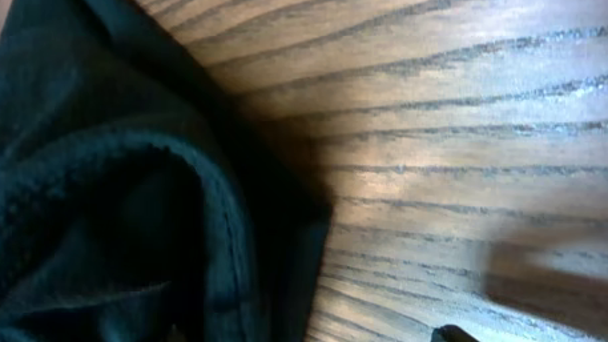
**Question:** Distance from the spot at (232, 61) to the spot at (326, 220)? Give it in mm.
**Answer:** 57

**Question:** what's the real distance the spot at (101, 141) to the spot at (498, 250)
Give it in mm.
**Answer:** 105

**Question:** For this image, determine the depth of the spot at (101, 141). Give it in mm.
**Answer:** 117

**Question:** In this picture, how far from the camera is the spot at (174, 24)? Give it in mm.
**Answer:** 149

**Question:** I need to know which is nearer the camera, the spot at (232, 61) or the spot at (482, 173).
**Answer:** spot at (482, 173)

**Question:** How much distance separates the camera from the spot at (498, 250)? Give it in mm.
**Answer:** 99

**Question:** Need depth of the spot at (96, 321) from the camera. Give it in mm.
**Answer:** 121

